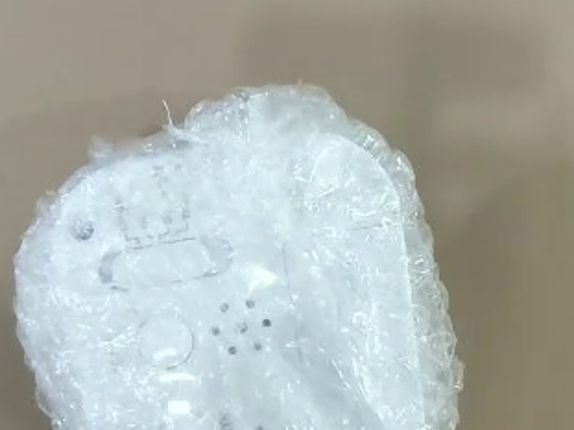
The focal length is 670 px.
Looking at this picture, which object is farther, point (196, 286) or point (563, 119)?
point (563, 119)

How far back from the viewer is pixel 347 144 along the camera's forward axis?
0.407 ft

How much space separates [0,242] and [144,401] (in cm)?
7.6

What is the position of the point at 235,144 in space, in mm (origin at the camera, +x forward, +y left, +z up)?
(124, 9, 13)

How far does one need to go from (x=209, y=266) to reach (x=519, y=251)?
0.093 m

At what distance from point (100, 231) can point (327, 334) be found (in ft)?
0.152

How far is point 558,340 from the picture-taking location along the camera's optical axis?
175mm

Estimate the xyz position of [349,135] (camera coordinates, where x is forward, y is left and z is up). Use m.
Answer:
(0.125, -0.012, 0.015)

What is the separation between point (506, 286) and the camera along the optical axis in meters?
0.174

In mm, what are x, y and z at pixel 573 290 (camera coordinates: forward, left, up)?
(175, -80, -19)

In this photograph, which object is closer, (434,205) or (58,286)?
(58,286)

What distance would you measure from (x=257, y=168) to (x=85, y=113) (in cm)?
6.7

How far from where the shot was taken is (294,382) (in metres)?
0.120

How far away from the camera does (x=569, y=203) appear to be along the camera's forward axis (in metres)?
0.173

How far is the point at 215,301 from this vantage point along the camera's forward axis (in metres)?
0.121

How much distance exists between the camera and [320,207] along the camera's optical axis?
123mm

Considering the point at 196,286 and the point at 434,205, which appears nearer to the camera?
the point at 196,286

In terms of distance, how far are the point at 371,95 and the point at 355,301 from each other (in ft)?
0.220

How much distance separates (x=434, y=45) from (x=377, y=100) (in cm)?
2.2

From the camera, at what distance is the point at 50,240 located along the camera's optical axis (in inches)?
4.81

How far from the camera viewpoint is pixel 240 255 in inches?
4.79
